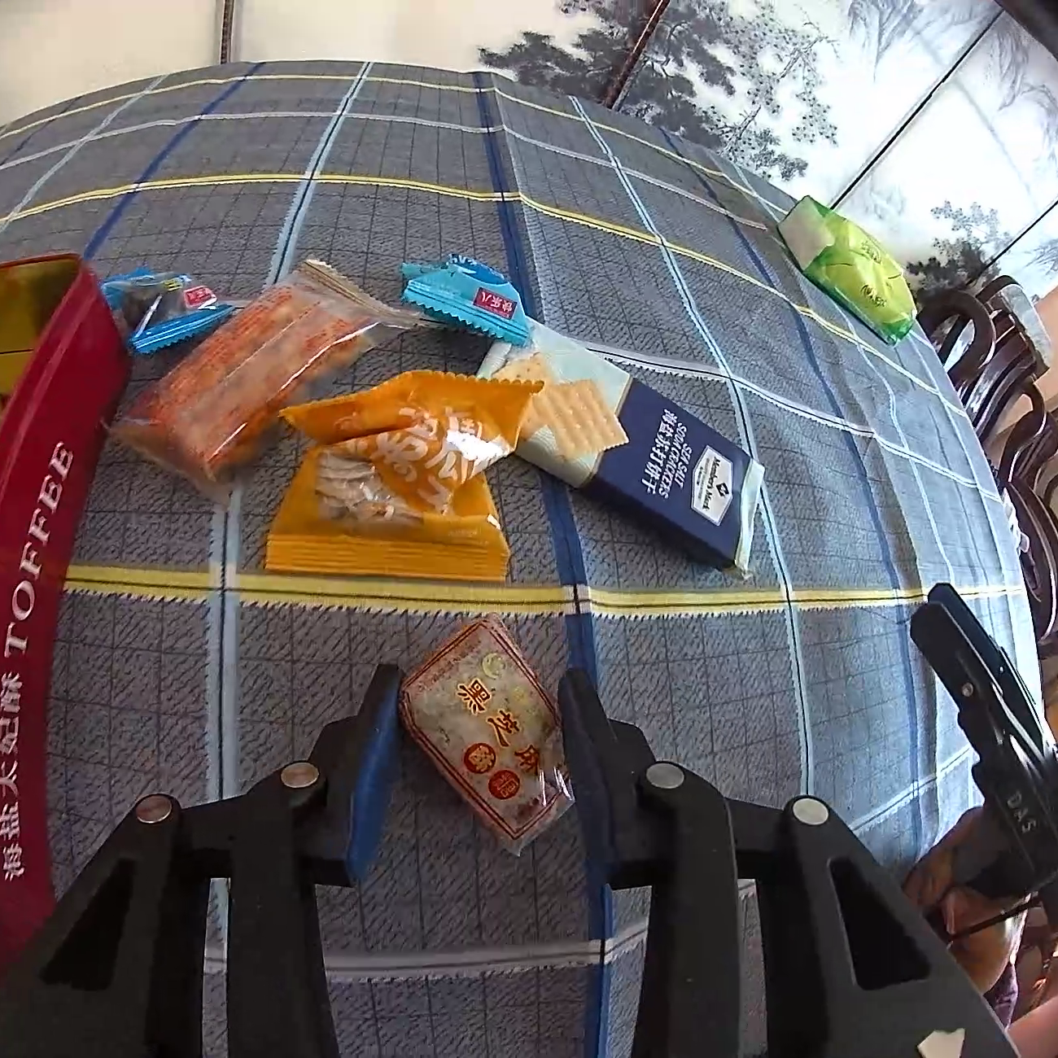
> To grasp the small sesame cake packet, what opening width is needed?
3.1 cm
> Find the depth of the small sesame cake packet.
10.7 cm
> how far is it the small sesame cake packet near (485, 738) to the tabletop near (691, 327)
21.9 cm
